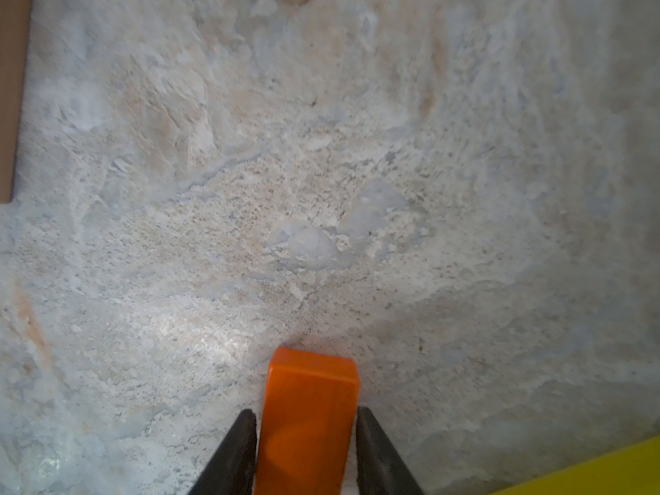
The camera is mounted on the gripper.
distance from camera to the spot at <10, 368> (centimeters) = 9.6
proximity winner the spot at <375, 457> vs the spot at <113, 35> = spot at <375, 457>
estimated depth of the spot at <501, 374> (centimeters) = 10.2
camera range to the spot at <177, 182> (centimeters) = 9.4
line length the spot at <548, 149> to the spot at <177, 182> (centimeters) = 12.4
measured depth of the spot at <548, 149> (centimeters) = 9.9
